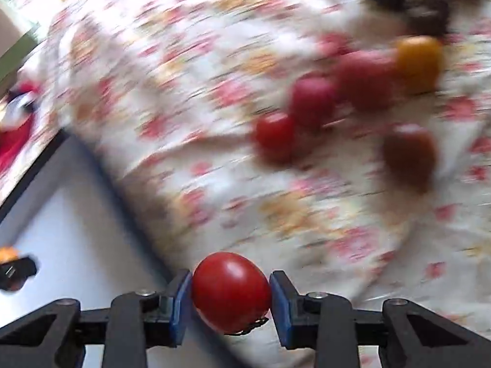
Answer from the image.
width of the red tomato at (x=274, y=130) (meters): 0.03
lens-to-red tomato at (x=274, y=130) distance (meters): 0.23
